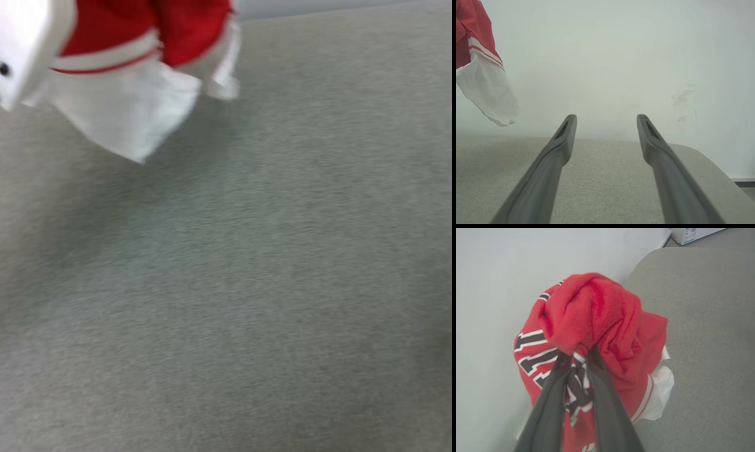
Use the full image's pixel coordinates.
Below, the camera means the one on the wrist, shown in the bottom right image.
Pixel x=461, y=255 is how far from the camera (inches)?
roughly 9.9 in

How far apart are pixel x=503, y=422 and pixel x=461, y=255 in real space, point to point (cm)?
roughly 56.1 cm

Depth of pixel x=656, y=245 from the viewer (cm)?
roughly 77.4 cm

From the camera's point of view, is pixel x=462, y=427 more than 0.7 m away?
no

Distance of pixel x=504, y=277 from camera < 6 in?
no

